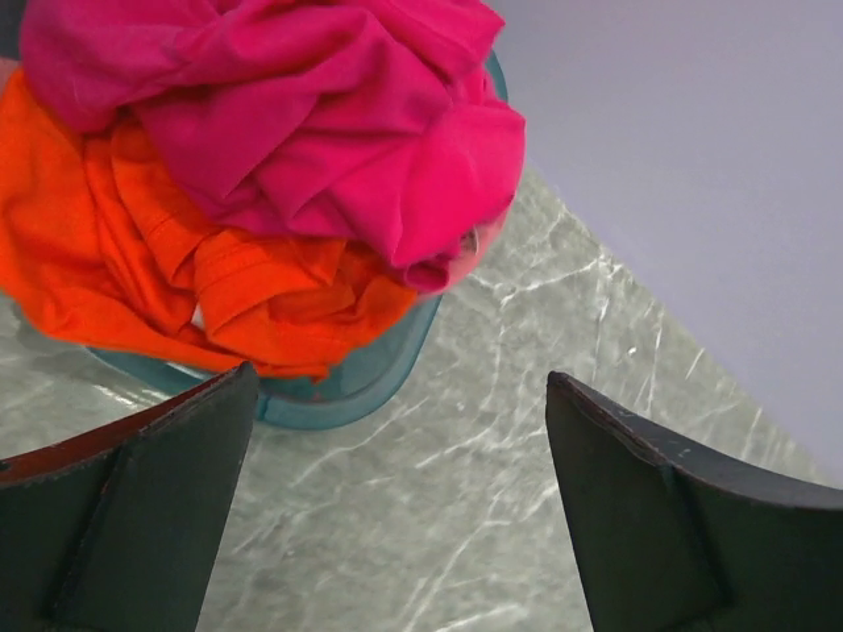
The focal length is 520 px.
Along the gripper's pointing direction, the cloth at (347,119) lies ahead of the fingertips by 0.12 m.
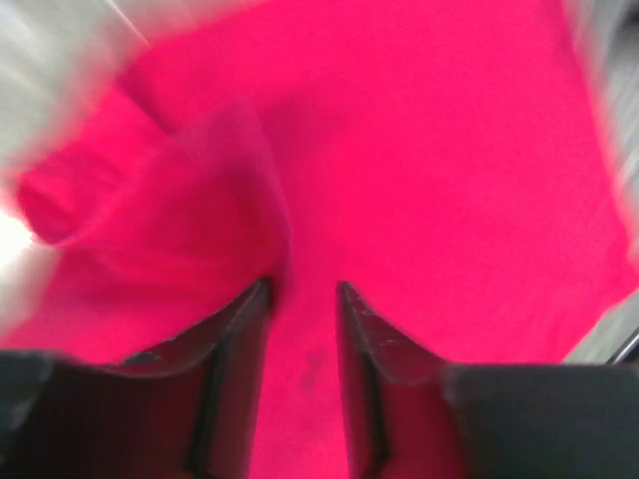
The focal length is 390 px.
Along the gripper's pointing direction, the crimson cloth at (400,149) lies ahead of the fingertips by 0.15 m.
